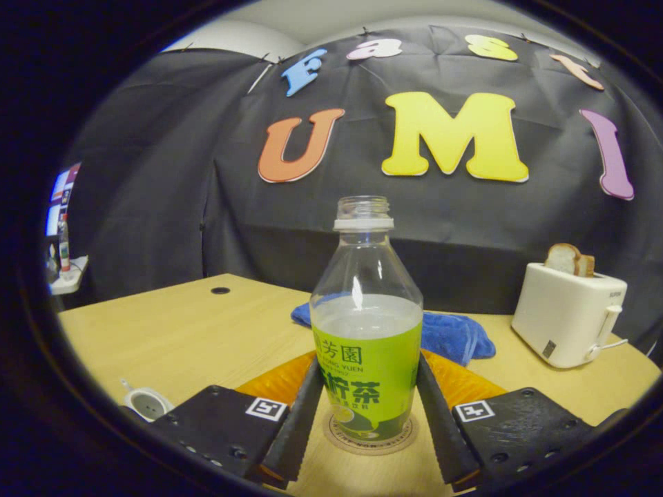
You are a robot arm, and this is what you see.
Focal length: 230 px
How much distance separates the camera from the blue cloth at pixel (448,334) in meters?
0.242 m.
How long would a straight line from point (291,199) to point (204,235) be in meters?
0.597 m.
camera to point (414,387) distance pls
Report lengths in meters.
0.105 m.
